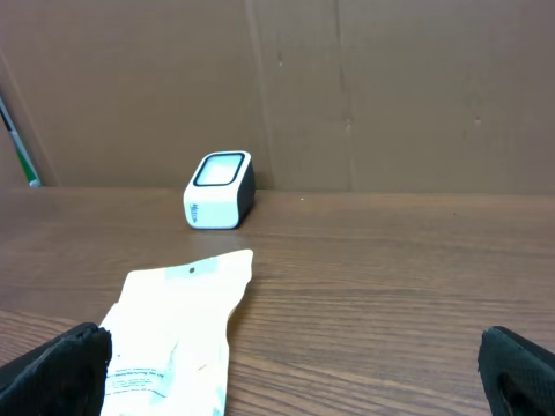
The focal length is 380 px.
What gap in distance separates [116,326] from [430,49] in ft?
1.700

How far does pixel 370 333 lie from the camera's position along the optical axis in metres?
0.342

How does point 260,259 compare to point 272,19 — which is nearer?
point 260,259

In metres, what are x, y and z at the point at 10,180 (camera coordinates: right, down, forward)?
(-0.705, -0.072, 1.036)

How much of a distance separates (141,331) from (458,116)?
494 millimetres

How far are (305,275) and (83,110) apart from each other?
682mm

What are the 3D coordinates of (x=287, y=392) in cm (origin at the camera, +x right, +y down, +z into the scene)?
(0.8, 14.8, 30.1)

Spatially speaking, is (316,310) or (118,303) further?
(118,303)

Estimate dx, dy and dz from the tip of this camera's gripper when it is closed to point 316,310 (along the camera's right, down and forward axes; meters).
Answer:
(0.034, 0.070, 0.289)

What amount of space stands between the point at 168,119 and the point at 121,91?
118 millimetres

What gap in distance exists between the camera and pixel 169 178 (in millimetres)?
823

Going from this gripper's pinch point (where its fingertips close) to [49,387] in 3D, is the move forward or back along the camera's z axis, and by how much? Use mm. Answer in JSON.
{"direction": "back", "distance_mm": 19}

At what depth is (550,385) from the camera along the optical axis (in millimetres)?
66

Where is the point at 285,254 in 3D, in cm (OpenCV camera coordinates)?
(1.1, 6.1, 48.9)

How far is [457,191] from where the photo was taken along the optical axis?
1.891ft

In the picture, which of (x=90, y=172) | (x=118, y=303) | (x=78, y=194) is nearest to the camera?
(x=118, y=303)

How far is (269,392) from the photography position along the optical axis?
30.4cm

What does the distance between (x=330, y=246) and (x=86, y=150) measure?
0.691 metres

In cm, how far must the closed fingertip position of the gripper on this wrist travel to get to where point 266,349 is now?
27.1

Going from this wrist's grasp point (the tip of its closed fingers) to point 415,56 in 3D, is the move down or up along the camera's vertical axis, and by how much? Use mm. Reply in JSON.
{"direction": "up", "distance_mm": 251}

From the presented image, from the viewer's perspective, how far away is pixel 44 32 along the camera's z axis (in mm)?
801

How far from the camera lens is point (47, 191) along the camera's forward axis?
36.36 inches

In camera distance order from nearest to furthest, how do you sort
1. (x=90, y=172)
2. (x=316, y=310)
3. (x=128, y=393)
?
(x=128, y=393), (x=316, y=310), (x=90, y=172)

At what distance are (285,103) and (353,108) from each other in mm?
117

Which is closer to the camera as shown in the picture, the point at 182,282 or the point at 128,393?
the point at 128,393

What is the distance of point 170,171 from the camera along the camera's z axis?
2.666ft

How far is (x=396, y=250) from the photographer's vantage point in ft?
1.504
